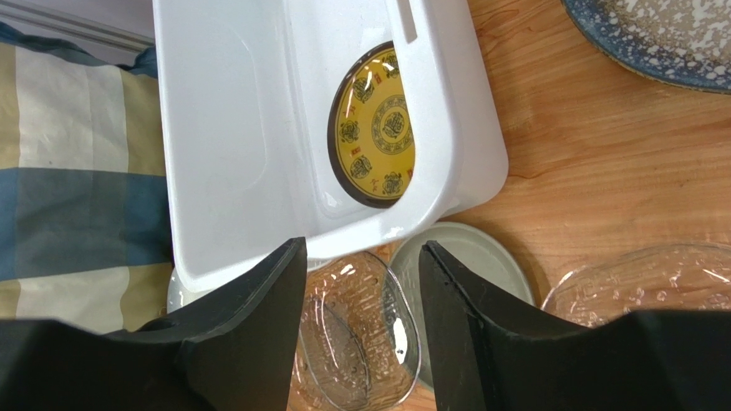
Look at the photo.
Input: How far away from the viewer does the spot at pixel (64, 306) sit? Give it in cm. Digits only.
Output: 58.5
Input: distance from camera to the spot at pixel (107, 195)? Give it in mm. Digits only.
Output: 633
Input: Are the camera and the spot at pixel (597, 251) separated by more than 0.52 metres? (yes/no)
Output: No.
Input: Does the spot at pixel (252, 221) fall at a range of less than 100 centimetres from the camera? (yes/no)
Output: Yes.
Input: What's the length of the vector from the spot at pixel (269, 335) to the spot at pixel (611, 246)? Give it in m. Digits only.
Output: 0.250
